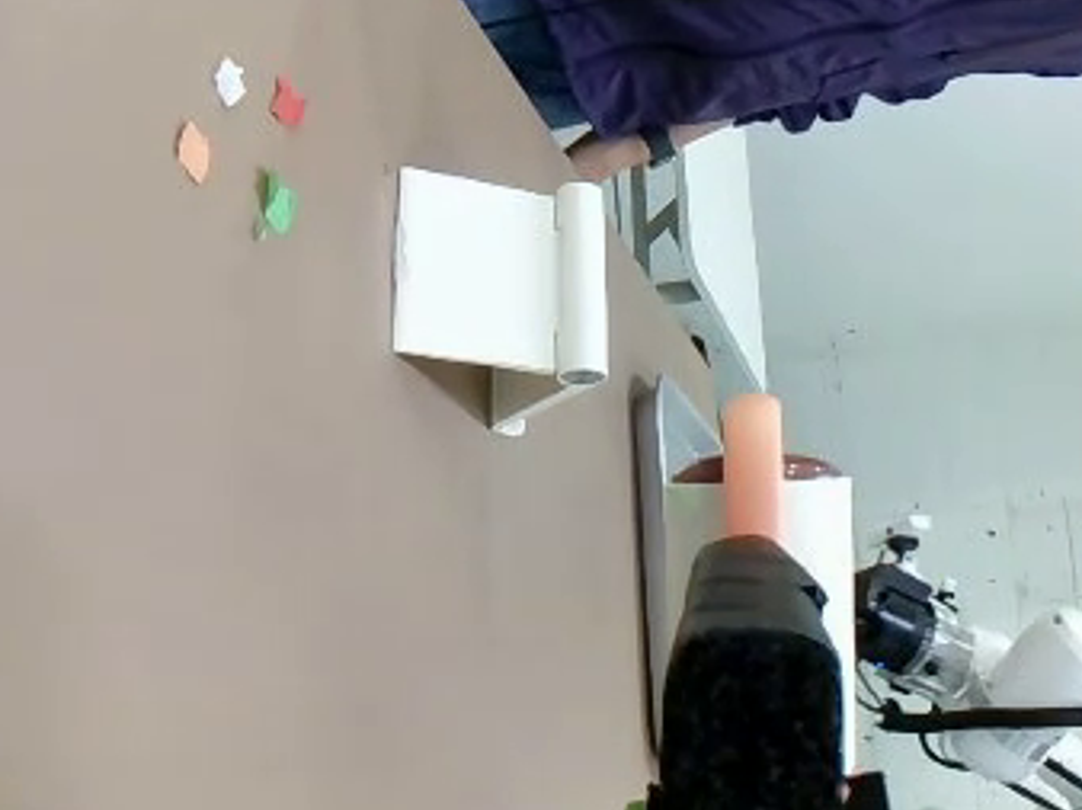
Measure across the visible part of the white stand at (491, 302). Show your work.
Real span ≈ 10.9 cm
Opposite edges: (395, 302), (606, 302)
Span in the image = 606 − 395 = 211 px
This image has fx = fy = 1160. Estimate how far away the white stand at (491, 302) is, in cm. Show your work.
Distance = focal length × real span ÷ span in the image = 1160 × 10.9 ÷ 211 = 59.9 cm
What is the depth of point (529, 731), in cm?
67.7
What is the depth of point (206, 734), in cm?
37.2
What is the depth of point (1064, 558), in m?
3.95
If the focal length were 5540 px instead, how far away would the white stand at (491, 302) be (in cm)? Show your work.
Distance = focal length × real span ÷ span in the image = 5540 × 10.9 ÷ 211 = 286.2 cm
